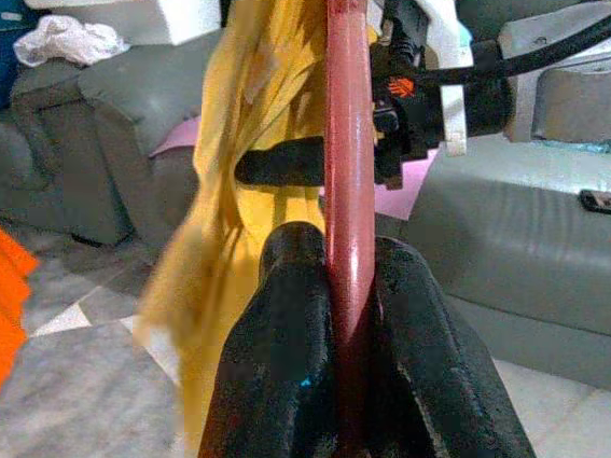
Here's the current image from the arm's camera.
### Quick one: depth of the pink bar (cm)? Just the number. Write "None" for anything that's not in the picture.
8.1

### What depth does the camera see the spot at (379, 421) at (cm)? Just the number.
6.5

